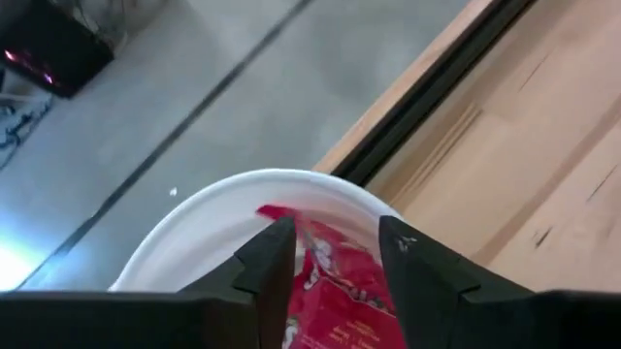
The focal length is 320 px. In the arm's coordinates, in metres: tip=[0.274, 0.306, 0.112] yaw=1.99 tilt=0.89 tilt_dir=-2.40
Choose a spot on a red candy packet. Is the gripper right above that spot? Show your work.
Red candy packet: at (335, 282)
Where the gripper would land: (394, 282)
Error right in the image ≈ -0.015 m
Error up in the image ≈ -0.011 m
Image right, in the arm's axes = (cos(yaw), sin(yaw)) = (cos(1.99), sin(1.99)) = (-0.407, 0.913)
Image up, in the arm's axes = (-sin(yaw), cos(yaw)) = (-0.913, -0.407)
Move = error right × image right + error up × image up = -0.015 × (-0.407, 0.913) + (-0.011) × (-0.913, -0.407) = (0.016, -0.009) m
Goal = tip + move = (0.274, 0.306) + (0.016, -0.009) = (0.290, 0.297) m
Distance to move = √(0.016² + (-0.009)²) = 0.018 m
Lined up (within 0.02 m)? 0.018 < 0.02, so yes
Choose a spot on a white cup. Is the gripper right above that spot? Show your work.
White cup: at (224, 207)
Where the gripper would land: (394, 282)
Error right in the image ≈ -0.056 m
Error up in the image ≈ 0.019 m
Image right, in the arm's axes = (cos(yaw), sin(yaw)) = (cos(1.99), sin(1.99)) = (-0.407, 0.913)
Image up, in the arm's axes = (-sin(yaw), cos(yaw)) = (-0.913, -0.407)
Move = error right × image right + error up × image up = -0.056 × (-0.407, 0.913) + 0.019 × (-0.913, -0.407) = (0.005, -0.059) m
Goal = tip + move = (0.274, 0.306) + (0.005, -0.059) = (0.279, 0.247) m
Distance to move = √(0.005² + (-0.059)²) = 0.059 m
Lined up (within 0.02 m)? 0.059 ≥ 0.02, so no
